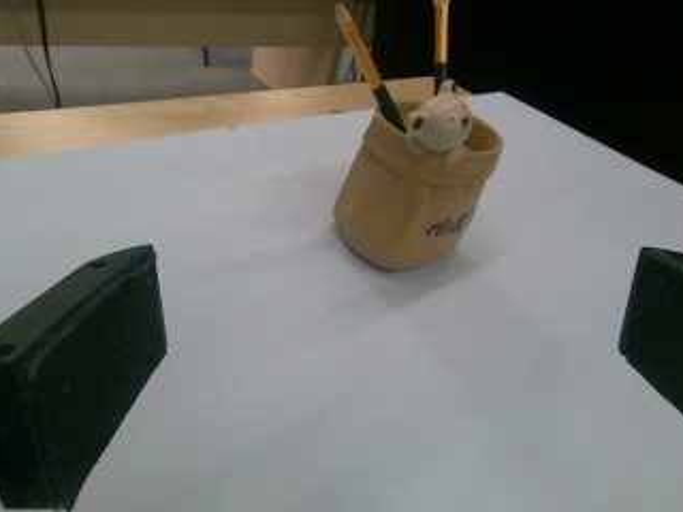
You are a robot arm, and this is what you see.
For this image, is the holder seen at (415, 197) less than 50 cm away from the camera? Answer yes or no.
Yes
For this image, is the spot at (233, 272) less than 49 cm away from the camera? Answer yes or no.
Yes
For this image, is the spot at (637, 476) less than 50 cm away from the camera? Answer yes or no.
Yes
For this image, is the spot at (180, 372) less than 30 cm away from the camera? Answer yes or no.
Yes
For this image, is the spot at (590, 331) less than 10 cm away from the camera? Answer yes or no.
No
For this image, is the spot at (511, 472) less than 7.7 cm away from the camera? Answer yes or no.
No
